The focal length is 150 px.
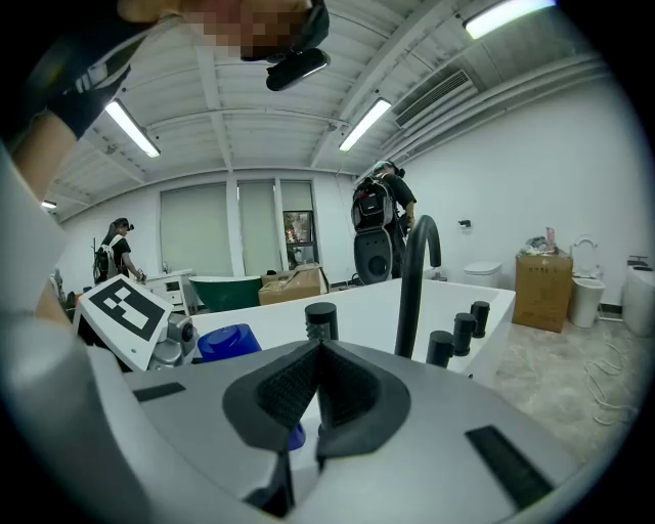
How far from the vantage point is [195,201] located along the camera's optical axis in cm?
242.2

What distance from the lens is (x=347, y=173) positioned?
126.63 inches

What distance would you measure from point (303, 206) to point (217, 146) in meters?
2.021

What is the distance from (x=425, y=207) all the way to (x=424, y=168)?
701 mm

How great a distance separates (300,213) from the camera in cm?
327.1

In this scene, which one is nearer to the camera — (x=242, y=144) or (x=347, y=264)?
(x=242, y=144)

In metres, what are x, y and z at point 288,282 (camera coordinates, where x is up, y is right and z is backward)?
(-0.181, -0.420, -1.727)

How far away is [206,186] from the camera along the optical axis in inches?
97.04

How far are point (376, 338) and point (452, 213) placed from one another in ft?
8.153

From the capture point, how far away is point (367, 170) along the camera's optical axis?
2.922 m

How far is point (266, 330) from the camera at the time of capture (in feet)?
2.005

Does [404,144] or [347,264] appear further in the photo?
[347,264]

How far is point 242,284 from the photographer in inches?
85.39

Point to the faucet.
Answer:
(416,275)

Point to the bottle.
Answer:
(228, 341)

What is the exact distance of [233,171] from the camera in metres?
2.556

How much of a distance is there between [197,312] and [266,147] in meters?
3.239

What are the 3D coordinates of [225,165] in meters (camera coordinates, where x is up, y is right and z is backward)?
(1.906, -1.855, -2.291)

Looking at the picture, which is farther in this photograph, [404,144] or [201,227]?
[201,227]
